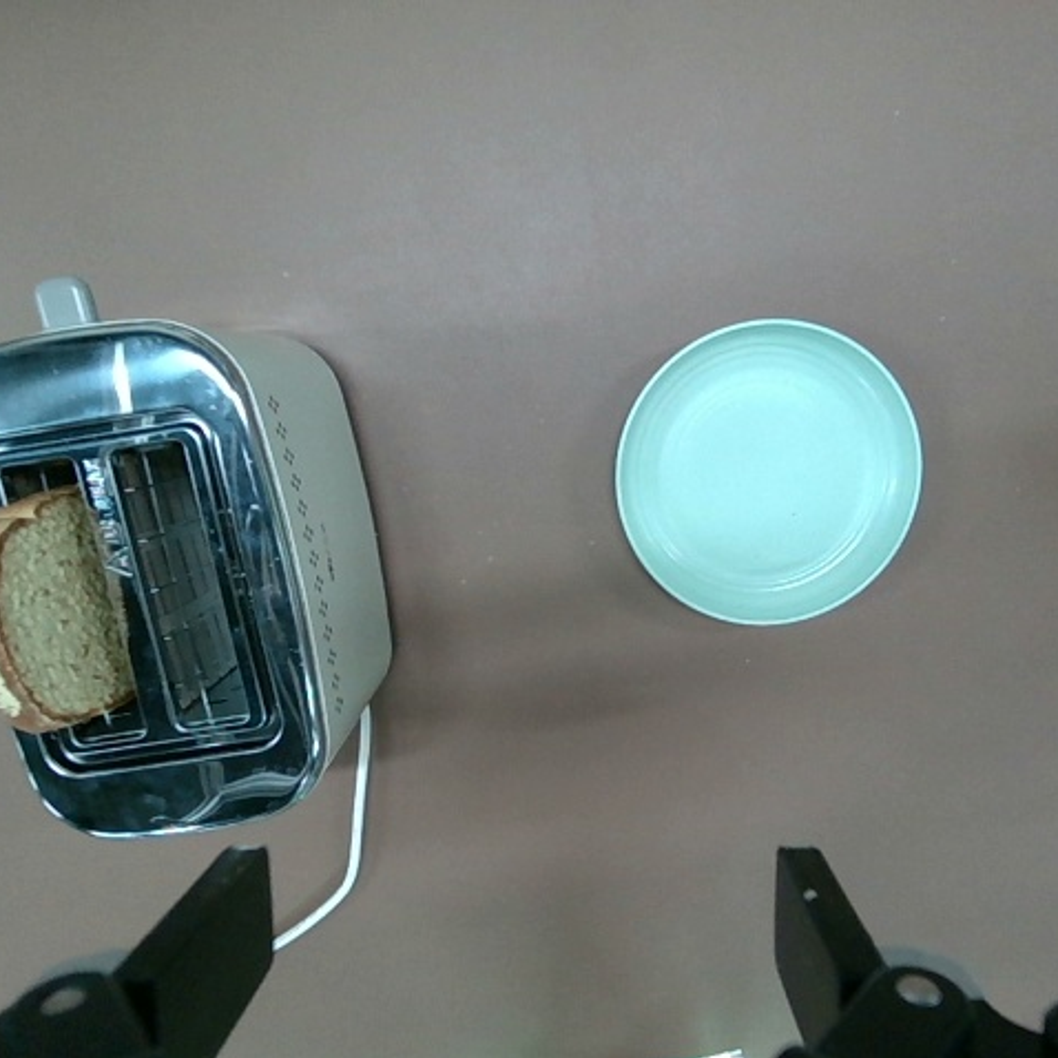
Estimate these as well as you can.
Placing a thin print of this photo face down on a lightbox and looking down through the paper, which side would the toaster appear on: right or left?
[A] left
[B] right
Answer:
[B]
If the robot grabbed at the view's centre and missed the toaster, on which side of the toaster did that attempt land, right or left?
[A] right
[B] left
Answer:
[A]
